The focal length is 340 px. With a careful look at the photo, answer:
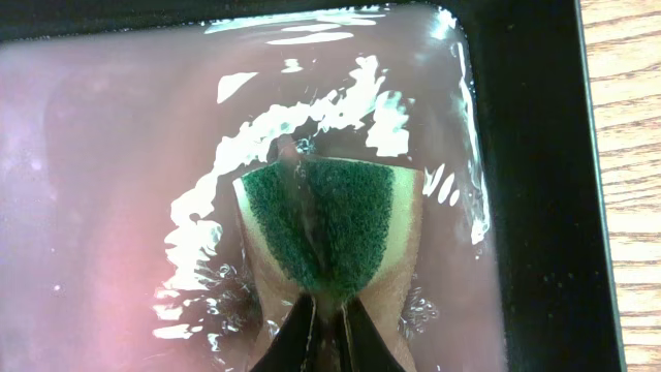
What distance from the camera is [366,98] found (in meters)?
0.114

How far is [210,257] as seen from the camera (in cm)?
11.2

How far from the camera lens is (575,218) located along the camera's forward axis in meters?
0.081

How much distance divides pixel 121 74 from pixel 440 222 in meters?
0.119

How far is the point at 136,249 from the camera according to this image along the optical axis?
111mm

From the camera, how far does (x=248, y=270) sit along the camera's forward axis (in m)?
0.111

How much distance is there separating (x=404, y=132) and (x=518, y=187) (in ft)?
0.128

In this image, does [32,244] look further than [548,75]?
Yes

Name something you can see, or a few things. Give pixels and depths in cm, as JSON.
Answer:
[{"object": "sponge", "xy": [329, 233], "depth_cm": 9.2}]

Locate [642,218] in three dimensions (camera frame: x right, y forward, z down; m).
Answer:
(0.112, 0.117, 0.012)

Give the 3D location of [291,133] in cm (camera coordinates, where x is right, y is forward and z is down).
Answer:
(-1.2, 11.4, -1.7)

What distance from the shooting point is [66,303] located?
0.110m

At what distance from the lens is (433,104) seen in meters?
0.115

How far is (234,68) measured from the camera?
114 mm

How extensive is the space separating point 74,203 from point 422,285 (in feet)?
0.394

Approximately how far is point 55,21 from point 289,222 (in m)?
0.101
